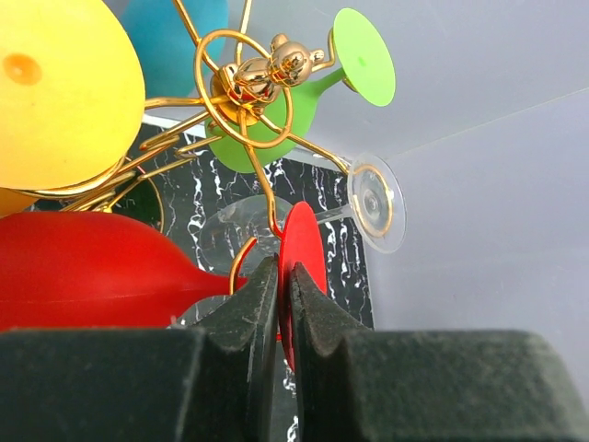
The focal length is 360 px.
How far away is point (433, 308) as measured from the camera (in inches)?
26.30

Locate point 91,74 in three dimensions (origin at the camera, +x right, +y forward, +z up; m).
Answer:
(-0.068, 0.123, 0.051)

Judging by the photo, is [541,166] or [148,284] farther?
[541,166]

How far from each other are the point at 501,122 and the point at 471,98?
10.8cm

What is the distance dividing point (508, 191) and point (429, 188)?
5.62 inches

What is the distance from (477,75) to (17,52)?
22.01 inches

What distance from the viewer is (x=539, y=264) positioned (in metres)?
0.554

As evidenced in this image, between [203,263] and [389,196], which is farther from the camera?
[203,263]

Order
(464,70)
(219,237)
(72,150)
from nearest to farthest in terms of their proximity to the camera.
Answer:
(72,150)
(219,237)
(464,70)

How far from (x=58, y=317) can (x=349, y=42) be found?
0.246 metres

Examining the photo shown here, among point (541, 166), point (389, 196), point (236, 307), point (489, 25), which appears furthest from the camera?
point (541, 166)

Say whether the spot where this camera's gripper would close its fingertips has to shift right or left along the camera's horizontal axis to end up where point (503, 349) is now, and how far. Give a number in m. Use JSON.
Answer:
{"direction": "right", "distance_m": 0.022}

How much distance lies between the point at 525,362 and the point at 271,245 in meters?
0.270

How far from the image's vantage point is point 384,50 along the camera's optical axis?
11.43 inches

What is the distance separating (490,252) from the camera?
60.9cm

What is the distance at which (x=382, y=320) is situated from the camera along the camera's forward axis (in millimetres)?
729

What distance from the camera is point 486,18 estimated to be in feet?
1.331

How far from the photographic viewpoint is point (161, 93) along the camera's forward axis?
311 mm

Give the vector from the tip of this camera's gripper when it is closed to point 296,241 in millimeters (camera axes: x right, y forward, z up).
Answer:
(5, -2, 11)

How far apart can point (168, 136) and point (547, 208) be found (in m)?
0.592

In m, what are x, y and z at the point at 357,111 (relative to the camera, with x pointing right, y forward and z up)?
(0.114, 0.591, 0.183)

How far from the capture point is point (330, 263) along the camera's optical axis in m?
0.664

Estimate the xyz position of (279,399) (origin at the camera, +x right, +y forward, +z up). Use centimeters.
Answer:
(-1.2, 52.2, -25.5)

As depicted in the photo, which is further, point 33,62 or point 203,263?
point 203,263

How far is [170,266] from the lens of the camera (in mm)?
173

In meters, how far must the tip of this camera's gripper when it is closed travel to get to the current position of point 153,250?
0.069

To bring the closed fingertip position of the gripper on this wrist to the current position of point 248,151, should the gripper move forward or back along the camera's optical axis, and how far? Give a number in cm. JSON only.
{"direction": "forward", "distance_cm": 4.1}
